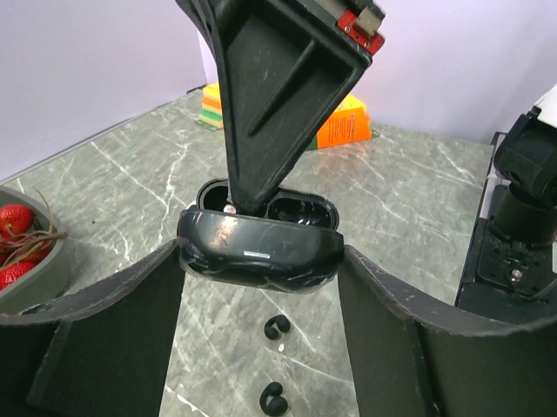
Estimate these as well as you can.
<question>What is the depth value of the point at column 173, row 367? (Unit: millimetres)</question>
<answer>About 318 millimetres</answer>
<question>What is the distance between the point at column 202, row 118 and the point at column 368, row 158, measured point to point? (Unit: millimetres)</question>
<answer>About 366 millimetres</answer>
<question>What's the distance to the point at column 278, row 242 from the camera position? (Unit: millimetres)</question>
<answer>About 127 millimetres</answer>
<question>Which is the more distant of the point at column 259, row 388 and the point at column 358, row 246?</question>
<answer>The point at column 358, row 246</answer>
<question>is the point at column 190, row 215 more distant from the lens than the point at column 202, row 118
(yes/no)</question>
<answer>No</answer>
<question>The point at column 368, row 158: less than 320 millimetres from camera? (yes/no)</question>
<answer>No</answer>
